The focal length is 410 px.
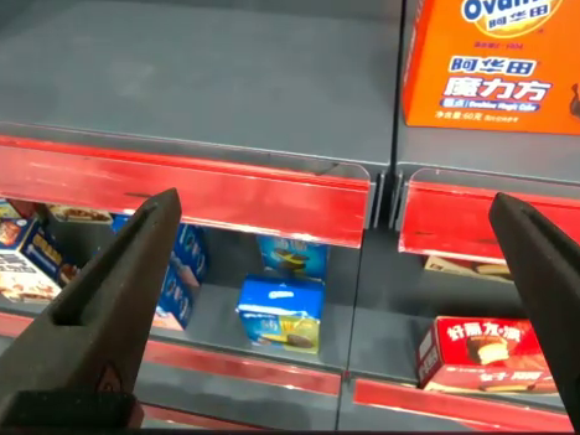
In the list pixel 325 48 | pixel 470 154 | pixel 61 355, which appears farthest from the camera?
pixel 325 48

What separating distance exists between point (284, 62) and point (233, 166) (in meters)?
0.093

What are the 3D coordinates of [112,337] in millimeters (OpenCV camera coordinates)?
(-35, 24, 81)

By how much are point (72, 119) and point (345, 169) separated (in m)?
0.166

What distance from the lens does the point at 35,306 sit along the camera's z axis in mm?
615

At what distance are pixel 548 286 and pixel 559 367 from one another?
18 mm

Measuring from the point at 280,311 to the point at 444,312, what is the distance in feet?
0.911

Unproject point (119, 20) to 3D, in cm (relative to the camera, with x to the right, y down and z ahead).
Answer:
(-12.7, -14.7, 30.6)

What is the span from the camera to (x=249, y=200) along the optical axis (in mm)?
231

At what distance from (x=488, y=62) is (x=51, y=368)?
208mm

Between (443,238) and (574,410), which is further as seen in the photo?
(443,238)

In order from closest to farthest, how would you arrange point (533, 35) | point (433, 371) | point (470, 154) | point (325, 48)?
1. point (533, 35)
2. point (470, 154)
3. point (325, 48)
4. point (433, 371)

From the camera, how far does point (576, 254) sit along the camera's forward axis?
91 mm

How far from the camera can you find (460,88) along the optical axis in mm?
204

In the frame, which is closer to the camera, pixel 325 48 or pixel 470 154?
pixel 470 154

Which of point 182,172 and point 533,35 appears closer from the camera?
point 533,35

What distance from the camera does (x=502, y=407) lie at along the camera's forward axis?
0.534m

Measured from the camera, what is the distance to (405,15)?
29.9 centimetres

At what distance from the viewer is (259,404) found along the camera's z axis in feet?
2.049

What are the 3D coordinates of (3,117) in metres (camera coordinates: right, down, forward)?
(-0.173, -0.061, 0.250)

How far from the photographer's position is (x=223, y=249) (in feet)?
2.196

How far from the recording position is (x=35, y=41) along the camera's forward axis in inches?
11.67

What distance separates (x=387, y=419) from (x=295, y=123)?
20.81 inches
